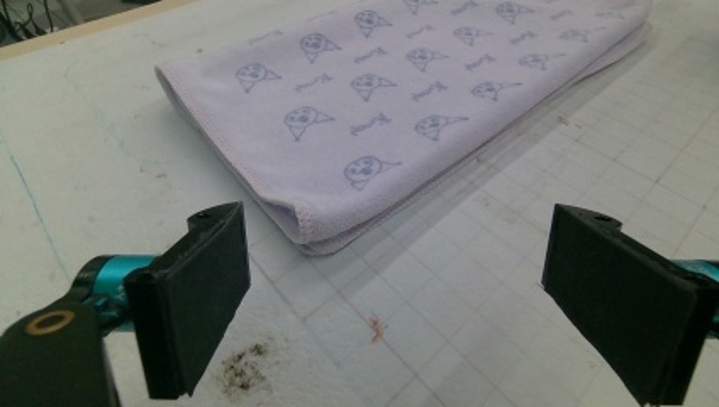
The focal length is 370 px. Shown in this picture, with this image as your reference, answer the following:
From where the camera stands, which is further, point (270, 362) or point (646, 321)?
point (270, 362)

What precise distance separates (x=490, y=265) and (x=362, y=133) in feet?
0.330

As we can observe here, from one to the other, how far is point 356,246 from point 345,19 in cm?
19.6

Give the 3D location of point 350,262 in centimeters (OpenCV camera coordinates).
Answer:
(-0.5, 2.8, 17.7)

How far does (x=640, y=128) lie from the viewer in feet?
0.787

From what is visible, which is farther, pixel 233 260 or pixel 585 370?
pixel 585 370

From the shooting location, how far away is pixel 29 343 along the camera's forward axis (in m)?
0.056

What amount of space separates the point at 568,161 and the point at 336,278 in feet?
0.513

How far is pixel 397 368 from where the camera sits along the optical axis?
14.6 centimetres

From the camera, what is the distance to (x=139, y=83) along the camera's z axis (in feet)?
0.896

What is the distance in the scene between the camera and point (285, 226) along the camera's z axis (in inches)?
6.82

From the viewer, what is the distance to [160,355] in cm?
6.5

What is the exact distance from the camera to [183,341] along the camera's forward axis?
6.7 cm

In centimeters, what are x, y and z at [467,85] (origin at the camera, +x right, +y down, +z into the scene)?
(7.1, -7.8, 24.3)

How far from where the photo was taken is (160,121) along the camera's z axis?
24.5cm

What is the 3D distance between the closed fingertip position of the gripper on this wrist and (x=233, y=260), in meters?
0.047

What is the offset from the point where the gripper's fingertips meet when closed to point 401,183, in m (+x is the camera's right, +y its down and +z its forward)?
(0.011, -0.017, 0.073)

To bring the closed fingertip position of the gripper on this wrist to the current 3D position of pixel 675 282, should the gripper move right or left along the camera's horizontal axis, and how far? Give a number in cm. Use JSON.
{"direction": "right", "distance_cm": 4.5}

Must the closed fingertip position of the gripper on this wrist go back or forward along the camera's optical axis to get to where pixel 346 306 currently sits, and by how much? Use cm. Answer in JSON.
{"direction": "forward", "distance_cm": 4.9}

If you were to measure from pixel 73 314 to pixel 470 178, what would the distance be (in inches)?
7.46

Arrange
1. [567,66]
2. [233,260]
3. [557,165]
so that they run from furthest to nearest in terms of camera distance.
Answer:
[567,66]
[557,165]
[233,260]

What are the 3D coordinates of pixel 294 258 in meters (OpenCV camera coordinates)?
(-0.032, 0.027, 0.178)

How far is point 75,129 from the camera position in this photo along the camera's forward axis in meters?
0.239

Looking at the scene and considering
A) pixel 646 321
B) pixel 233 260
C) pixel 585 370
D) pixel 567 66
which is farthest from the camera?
pixel 567 66

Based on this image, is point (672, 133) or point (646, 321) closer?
point (646, 321)

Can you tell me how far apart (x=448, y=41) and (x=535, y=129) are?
10.1cm
